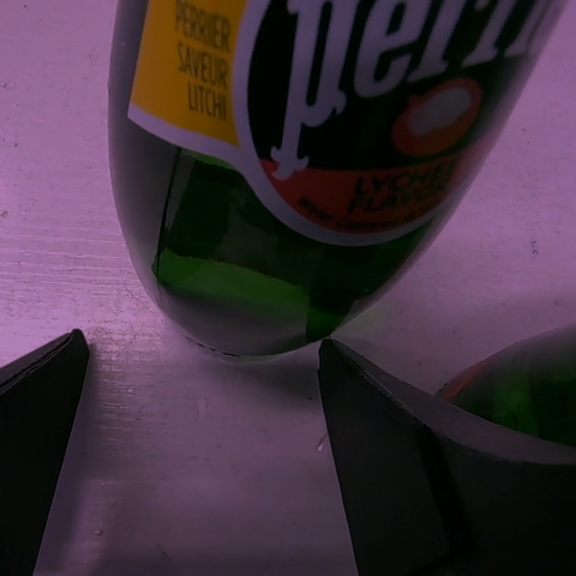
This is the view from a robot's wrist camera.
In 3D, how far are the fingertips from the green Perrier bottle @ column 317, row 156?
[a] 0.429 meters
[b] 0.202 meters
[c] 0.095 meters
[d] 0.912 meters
[c]
